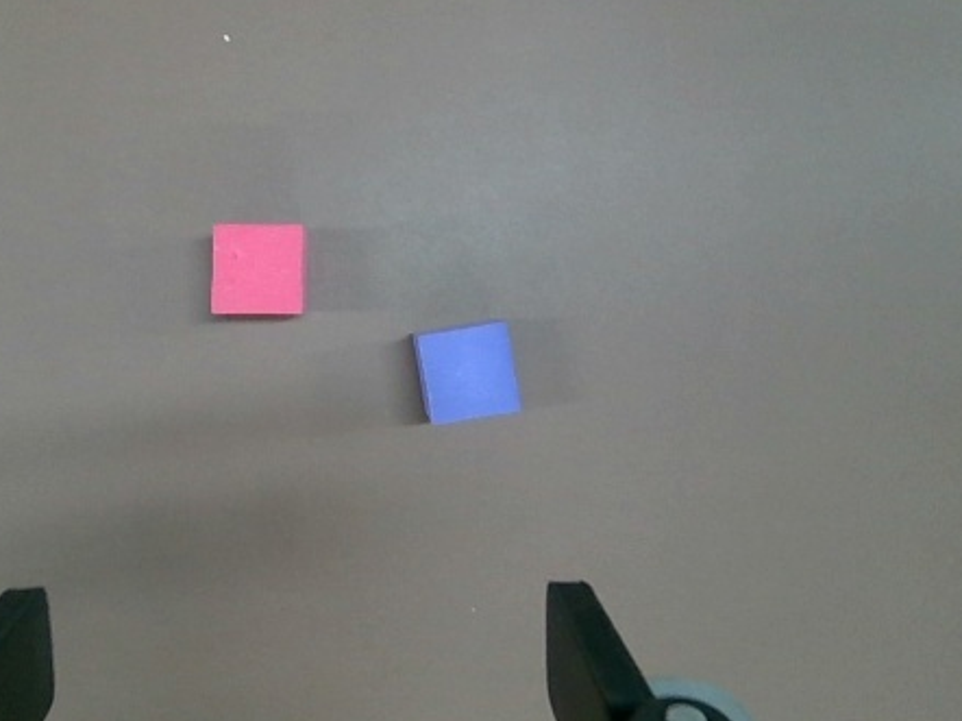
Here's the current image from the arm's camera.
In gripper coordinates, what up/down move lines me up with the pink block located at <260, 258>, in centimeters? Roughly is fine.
The gripper should go 4 cm up.
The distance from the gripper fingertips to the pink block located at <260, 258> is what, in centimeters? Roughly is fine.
It's 40 cm.
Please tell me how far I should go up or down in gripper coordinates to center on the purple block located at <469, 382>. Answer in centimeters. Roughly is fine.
Move the gripper 4 cm down.
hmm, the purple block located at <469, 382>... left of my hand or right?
I'd say right.
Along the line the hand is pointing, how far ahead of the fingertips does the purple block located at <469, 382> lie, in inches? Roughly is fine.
That'd be 15 in.
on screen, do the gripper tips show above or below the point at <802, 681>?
In the photo, the gripper tips are above the point at <802, 681>.
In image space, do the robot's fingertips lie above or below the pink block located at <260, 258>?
In the picture, the robot's fingertips are below the pink block located at <260, 258>.
